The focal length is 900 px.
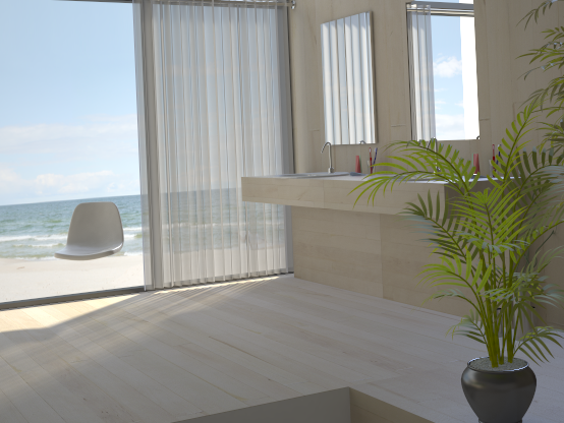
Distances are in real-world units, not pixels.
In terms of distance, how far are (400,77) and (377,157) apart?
0.59 meters

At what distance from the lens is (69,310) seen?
231 inches

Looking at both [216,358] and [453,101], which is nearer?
[216,358]

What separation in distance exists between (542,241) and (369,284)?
152cm

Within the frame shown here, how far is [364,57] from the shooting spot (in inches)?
232

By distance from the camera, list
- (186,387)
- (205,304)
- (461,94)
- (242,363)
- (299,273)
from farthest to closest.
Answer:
(299,273) → (205,304) → (461,94) → (242,363) → (186,387)

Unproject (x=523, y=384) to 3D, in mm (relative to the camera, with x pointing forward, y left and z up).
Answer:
(3041, -812, -581)

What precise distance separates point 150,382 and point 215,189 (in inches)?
107

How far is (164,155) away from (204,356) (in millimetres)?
2257

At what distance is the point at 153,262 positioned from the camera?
6.41 metres

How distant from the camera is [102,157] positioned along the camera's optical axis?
1633 centimetres

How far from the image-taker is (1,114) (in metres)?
15.8

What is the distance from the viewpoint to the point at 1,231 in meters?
15.9

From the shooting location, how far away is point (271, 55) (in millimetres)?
6741

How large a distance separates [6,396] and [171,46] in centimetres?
310

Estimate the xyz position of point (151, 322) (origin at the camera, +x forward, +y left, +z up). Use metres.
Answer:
(5.33, 0.75, -0.64)

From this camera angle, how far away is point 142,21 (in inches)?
245

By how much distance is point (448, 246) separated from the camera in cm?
316

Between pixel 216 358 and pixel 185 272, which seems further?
pixel 185 272

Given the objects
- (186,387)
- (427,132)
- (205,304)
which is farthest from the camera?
(205,304)

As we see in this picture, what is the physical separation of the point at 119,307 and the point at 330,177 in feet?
5.19

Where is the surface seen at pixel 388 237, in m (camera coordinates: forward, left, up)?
(5.61, -0.66, -0.16)

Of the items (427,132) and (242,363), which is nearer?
(242,363)
